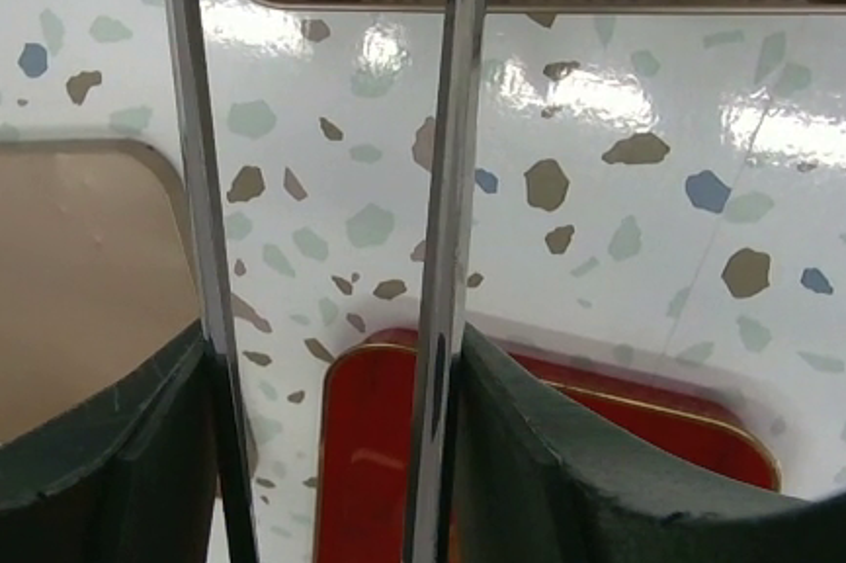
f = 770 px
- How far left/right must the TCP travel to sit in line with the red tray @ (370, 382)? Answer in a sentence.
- I need to move sideways to line up with the red tray @ (370, 382), and the move is 1.4cm right.
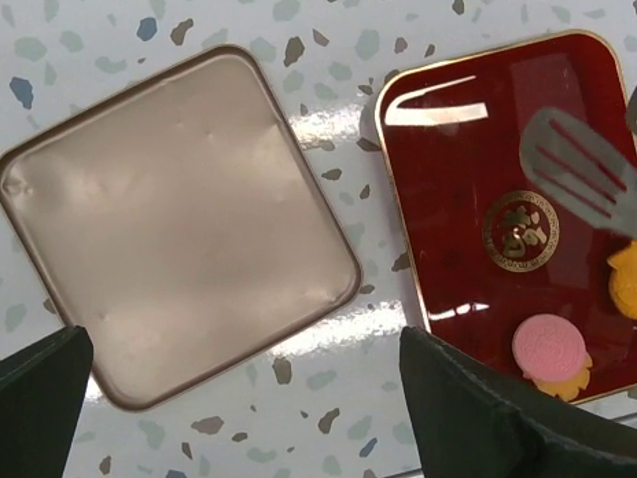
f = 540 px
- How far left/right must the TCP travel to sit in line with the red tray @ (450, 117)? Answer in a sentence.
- I need to move sideways to line up with the red tray @ (450, 117), and the move is 12.9cm right.
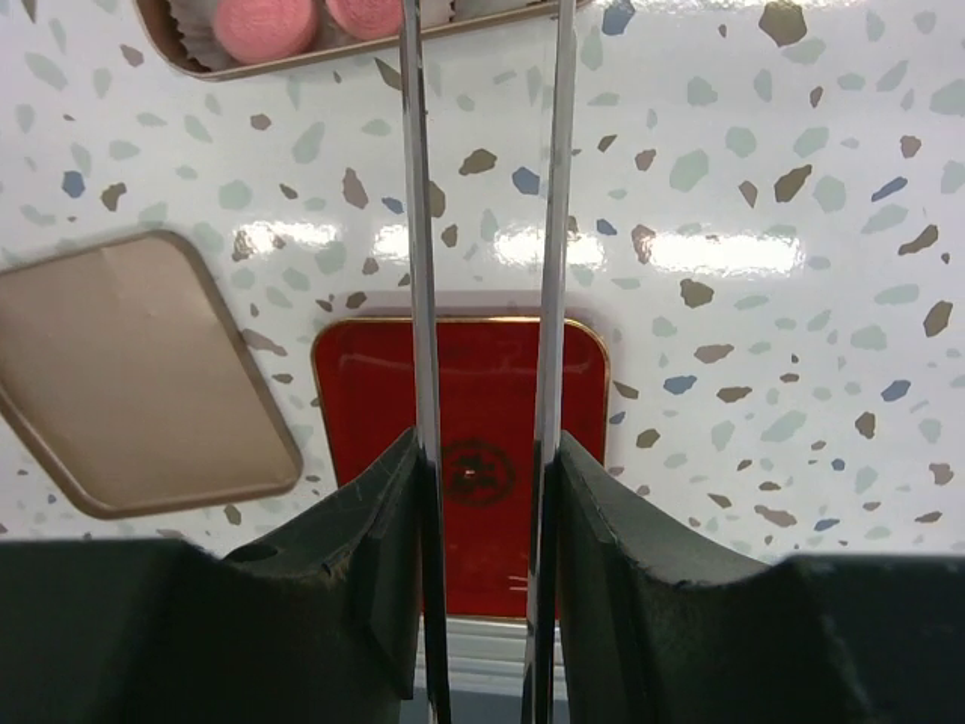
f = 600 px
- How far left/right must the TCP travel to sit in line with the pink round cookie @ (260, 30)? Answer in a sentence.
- I need to move sideways to line up with the pink round cookie @ (260, 30), and the move is 9.7cm left.
